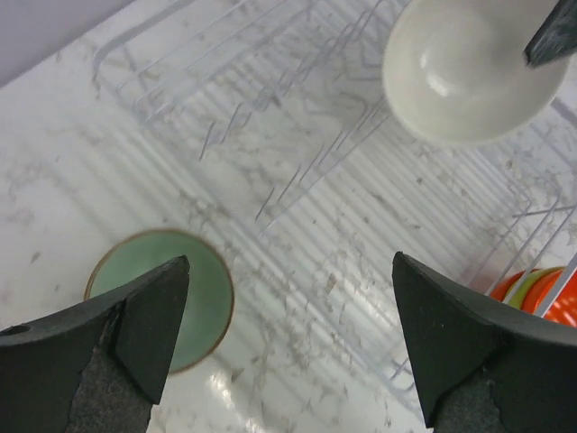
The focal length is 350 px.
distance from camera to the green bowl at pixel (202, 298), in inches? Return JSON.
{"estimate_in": 13.7}
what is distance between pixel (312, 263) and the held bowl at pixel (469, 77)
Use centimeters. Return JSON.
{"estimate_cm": 22.4}
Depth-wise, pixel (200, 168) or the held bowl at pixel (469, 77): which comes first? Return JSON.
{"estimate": "held bowl at pixel (469, 77)"}
